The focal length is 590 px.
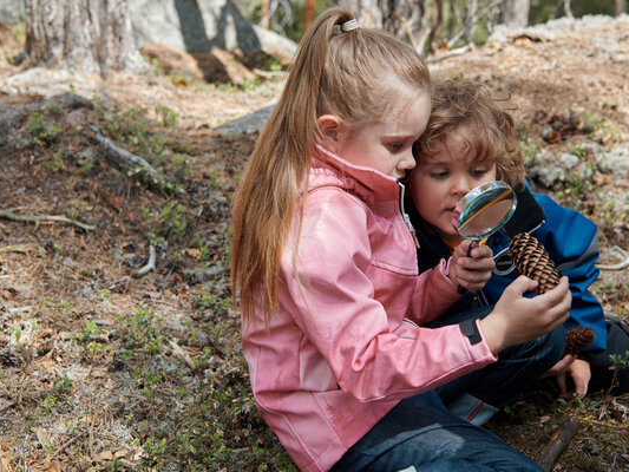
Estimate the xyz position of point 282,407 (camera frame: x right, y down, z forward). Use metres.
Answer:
(-0.12, 0.65, 2.23)

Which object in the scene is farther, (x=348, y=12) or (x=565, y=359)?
(x=565, y=359)

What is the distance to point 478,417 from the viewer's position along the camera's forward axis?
114 inches

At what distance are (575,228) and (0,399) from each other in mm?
2950

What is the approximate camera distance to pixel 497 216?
234 centimetres

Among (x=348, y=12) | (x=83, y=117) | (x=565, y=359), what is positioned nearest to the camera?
(x=348, y=12)

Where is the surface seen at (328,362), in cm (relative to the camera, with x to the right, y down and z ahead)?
(5, 44, 202)

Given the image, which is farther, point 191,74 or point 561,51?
point 191,74

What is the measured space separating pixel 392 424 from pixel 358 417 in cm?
15

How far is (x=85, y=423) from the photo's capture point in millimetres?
2807

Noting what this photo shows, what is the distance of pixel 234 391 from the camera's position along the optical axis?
3.15 metres

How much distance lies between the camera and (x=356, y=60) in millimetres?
2227

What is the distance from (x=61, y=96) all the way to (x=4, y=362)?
330cm

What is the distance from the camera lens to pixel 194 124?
20.0ft

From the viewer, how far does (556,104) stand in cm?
571

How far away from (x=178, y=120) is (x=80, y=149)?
1.47m

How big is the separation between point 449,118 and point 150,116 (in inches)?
161

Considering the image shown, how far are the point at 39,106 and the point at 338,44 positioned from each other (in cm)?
393

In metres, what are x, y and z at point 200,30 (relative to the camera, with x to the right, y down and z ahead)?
(-1.78, -3.20, 9.13)

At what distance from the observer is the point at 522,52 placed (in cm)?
673

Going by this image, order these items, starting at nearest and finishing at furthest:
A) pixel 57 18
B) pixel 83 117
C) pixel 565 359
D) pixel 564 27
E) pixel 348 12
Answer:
pixel 348 12, pixel 565 359, pixel 83 117, pixel 57 18, pixel 564 27

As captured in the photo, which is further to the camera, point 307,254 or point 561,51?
point 561,51

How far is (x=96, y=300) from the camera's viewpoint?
364 centimetres
